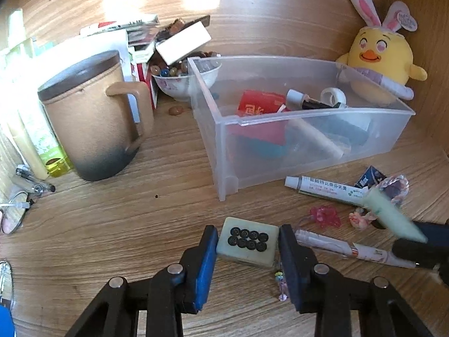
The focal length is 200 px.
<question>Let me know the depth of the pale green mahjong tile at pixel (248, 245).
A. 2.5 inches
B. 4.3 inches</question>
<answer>B</answer>
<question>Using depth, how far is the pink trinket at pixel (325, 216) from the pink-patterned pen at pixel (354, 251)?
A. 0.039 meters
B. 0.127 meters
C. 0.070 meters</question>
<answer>A</answer>
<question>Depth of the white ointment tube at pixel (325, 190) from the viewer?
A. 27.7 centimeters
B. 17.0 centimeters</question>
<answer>B</answer>
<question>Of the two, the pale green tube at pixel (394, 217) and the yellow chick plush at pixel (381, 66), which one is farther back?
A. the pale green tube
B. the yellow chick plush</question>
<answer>B</answer>
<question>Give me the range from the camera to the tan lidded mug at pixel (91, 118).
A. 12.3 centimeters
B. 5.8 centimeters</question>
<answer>A</answer>
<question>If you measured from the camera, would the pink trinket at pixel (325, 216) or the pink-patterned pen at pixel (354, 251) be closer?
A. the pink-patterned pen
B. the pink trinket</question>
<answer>A</answer>
